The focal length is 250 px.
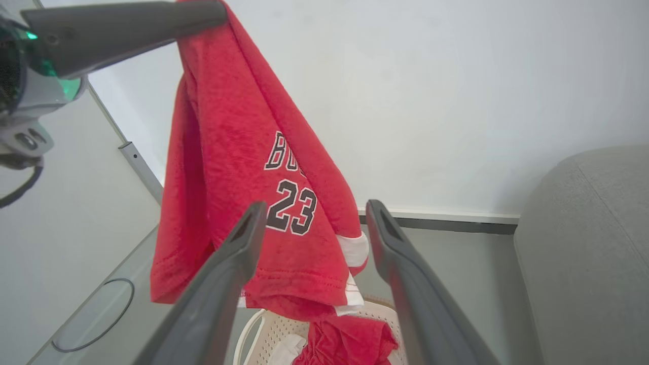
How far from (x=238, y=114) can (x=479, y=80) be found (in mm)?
497

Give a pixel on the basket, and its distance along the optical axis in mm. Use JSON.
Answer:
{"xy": [273, 329], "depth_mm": 467}

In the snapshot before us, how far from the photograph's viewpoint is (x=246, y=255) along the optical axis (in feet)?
0.285

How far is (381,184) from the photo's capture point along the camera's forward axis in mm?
662

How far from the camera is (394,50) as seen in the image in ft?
1.561

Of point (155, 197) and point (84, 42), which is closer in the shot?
point (84, 42)

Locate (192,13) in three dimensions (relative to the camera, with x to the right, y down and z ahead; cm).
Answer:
(-6.3, -8.0, 11.5)

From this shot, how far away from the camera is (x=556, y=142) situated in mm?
479

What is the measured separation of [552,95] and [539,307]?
1.215 ft

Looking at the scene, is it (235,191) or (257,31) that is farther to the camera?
(257,31)

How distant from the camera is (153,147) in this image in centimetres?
84.7

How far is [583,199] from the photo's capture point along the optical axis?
1.081 ft

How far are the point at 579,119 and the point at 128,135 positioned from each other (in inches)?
45.35

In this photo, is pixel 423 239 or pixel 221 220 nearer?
pixel 221 220

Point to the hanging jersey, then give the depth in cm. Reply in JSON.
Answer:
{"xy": [243, 152], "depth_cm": 13.7}

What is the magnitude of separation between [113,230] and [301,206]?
0.865m

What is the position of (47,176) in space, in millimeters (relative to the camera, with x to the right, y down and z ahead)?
(-700, -10, 590)

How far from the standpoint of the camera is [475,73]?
17.98 inches

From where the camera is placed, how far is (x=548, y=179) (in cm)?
41.1
